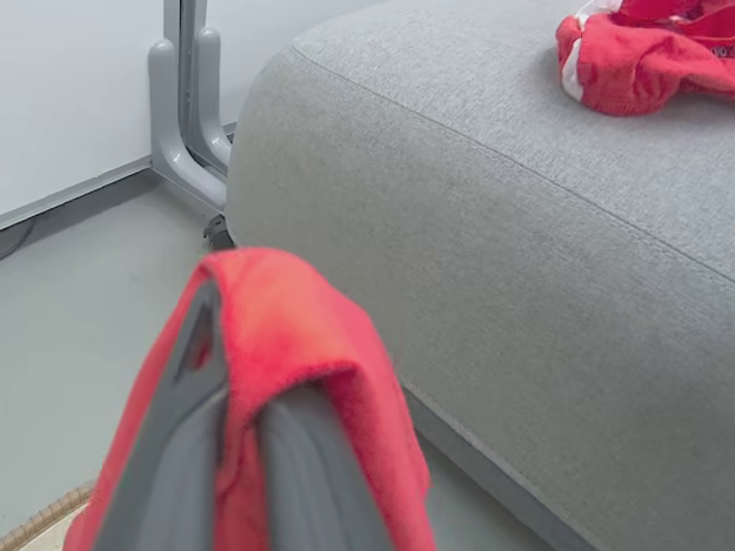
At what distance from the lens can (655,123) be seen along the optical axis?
0.42 m

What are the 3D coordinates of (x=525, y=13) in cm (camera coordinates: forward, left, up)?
(55.5, -14.4, 24.3)

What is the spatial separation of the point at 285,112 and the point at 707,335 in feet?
1.12

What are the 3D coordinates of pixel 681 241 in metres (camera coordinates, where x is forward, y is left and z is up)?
(0.366, -0.178, 0.020)

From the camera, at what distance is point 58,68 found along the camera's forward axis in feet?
1.89

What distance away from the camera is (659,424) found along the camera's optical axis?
37.9 centimetres

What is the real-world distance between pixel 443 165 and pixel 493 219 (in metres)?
0.05

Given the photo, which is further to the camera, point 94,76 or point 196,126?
point 196,126

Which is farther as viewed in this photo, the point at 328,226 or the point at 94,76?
the point at 94,76

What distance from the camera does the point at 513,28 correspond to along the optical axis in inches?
20.52

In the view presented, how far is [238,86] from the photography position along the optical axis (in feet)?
2.75

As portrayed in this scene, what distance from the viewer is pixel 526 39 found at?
0.50m

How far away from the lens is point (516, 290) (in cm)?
40.8

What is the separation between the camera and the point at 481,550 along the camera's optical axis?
551mm

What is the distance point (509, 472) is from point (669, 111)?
0.946ft

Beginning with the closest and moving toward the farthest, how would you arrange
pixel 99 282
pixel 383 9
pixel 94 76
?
pixel 383 9
pixel 94 76
pixel 99 282

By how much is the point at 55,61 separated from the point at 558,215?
0.53 metres
